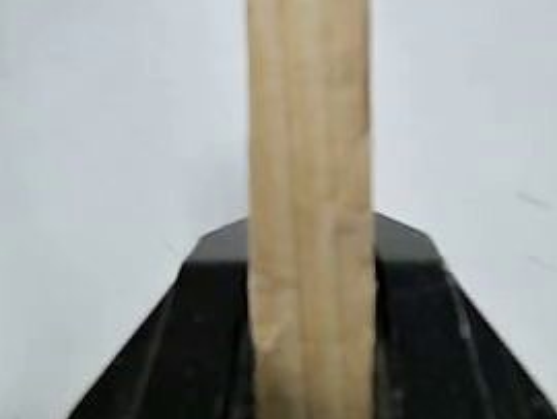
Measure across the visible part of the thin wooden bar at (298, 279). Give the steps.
Physical size ≈ 1.3 cm
Edges: (248, 279), (374, 279)
Size in the image = 374 - 248 = 126 px
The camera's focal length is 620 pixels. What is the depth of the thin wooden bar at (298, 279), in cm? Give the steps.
Depth = focal length * physical size / size in the image = 620 * 1.3 / 126 = 6.4 cm
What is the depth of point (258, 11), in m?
0.063
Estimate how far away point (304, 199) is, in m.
0.063
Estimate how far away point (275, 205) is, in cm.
6.3
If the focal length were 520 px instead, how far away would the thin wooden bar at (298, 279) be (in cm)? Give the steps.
Depth = focal length * physical size / size in the image = 520 * 1.3 / 126 = 5.4 cm
